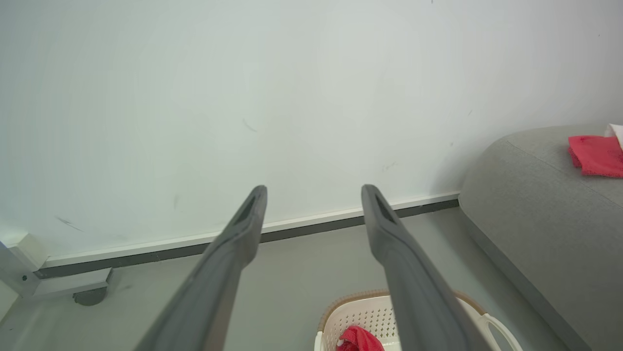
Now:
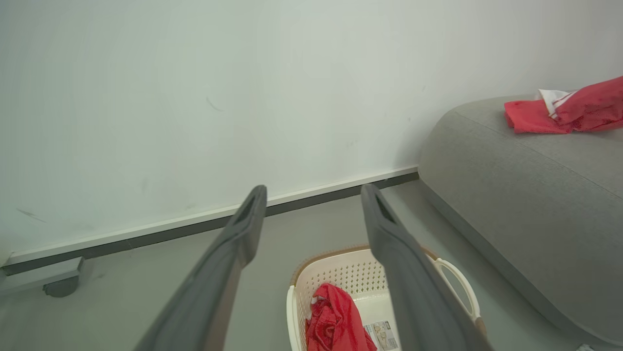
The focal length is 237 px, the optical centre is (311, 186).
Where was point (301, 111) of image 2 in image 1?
[337, 134]
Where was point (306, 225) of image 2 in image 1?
[334, 250]
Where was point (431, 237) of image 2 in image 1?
[471, 276]
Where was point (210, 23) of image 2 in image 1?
[251, 44]
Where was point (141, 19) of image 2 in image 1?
[183, 40]
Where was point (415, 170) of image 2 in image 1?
[455, 198]
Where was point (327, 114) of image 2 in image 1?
[365, 137]
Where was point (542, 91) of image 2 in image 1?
[614, 127]
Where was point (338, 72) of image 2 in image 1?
[380, 94]
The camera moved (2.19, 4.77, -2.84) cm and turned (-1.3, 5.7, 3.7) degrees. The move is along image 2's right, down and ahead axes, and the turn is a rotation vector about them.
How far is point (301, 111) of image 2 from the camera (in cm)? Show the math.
In image 1: (337, 134)
Lens distortion: small
With the camera's turn undone = (337, 134) rotated by (1.3, -5.7, -3.7) degrees = (310, 128)
Shift in y = 128 − 111 = 17 px
Pixels from centre = 128 − 186 = -58 px
Depth = (focal length × move down − pixels from centre × move ahead) / shift = (237 × 4.77 − (-58) × (-2.84)) / 17 = (1130.49 − 164.72) / 17 = 965.77 / 17 = 56.8 cm
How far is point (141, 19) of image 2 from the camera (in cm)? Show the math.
In image 1: (183, 40)
Lens distortion: too large to triangulate
Estimated depth ≈ 38.6 cm
